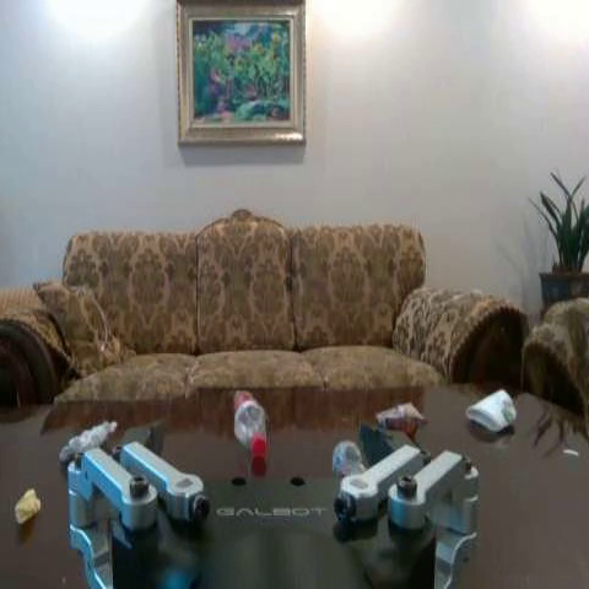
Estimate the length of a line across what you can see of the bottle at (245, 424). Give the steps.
Actual size ≈ 6.9 cm
Edges: (234, 424), (265, 424)
Size in the image = 265 - 234 = 31 px
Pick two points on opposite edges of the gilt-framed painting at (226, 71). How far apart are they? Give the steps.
Actual size ≈ 78.3 cm
Edges: (178, 71), (304, 71)
Size in the image = 304 - 178 = 126 px
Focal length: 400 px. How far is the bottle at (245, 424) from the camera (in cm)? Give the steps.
Distance from the camera = focal length · actual size / size in the image = 400 · 6.9 / 31 = 89.0 cm
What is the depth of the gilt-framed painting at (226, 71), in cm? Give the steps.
Distance from the camera = focal length · actual size / size in the image = 400 · 78.3 / 126 = 248.6 cm
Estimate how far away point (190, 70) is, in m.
2.453
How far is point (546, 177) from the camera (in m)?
2.546
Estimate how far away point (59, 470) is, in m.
0.815
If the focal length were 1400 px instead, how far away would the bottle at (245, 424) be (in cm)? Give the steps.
Distance from the camera = focal length · actual size / size in the image = 1400 · 6.9 / 31 = 311.6 cm
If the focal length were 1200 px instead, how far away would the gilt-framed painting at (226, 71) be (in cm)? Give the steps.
Distance from the camera = focal length · actual size / size in the image = 1200 · 78.3 / 126 = 745.7 cm
